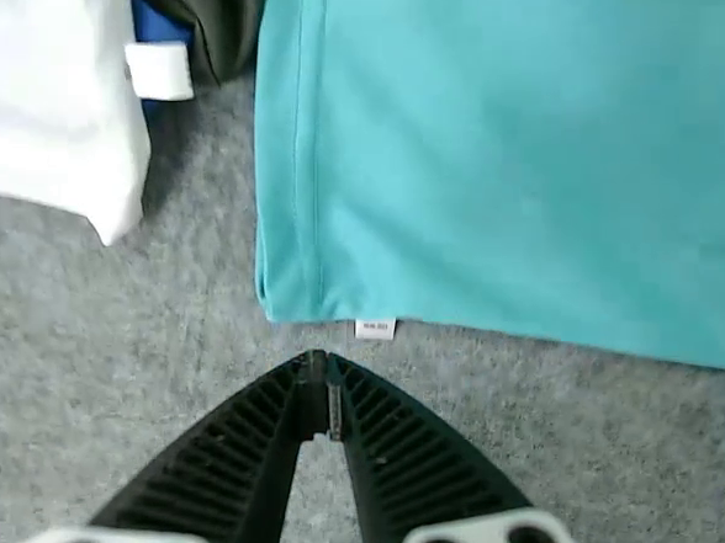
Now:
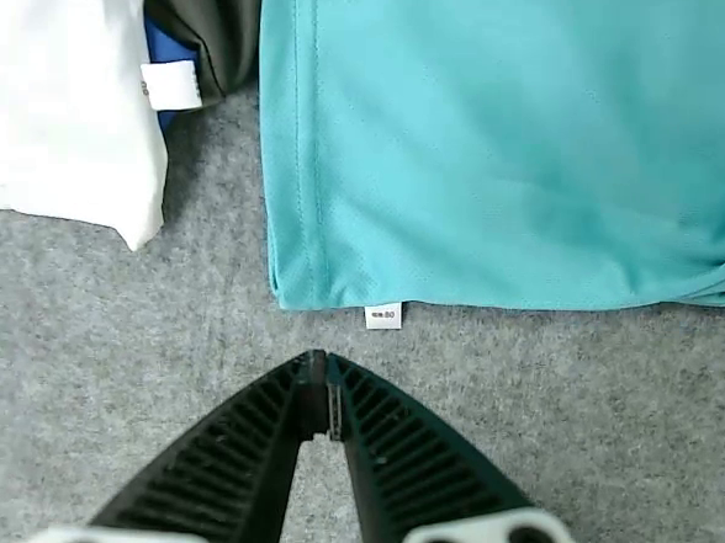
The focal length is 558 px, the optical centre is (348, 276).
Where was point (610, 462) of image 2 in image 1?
[597, 487]
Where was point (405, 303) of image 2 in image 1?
[400, 320]
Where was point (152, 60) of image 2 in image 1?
[138, 39]
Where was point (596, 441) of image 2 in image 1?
[584, 466]
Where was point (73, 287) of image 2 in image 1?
[38, 275]
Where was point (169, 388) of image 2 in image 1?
[140, 386]
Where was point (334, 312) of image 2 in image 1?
[325, 322]
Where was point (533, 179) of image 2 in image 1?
[549, 196]
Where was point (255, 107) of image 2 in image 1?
[252, 96]
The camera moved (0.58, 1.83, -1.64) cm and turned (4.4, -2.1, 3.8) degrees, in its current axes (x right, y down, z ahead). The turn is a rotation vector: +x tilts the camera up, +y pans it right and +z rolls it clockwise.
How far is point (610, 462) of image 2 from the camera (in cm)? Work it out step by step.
Same point in image 1: (597, 487)
Lens distortion: small
Corrected for the turn = (597, 487) rotated by (-4.4, 2.1, -3.8) degrees = (646, 523)
Disparity in y = 523 − 462 = 61 px
Pixels from centre = 523 − 276 = 247 px
Depth = (focal length × move down − pixels from centre × move ahead) ÷ disparity = (558 × 1.83 − 247 × (-1.64)) ÷ 61 = (1021.14 − (-405.08)) ÷ 61 = 1426.22 ÷ 61 = 23.4 cm
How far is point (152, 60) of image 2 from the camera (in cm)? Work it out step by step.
Same point in image 1: (138, 39)
Lens distortion: small
Corrected for the turn = (138, 39) rotated by (-4.4, 2.1, -3.8) degrees = (153, 104)
Disparity in y = 104 − 60 = 44 px
Pixels from centre = 104 − 276 = -172 px
Depth = (focal length × move down − pixels from centre × move ahead) ÷ disparity = (558 × 1.83 − (-172) × (-1.64)) ÷ 44 = (1021.14 − 282.08) ÷ 44 = 739.06 ÷ 44 = 16.8 cm
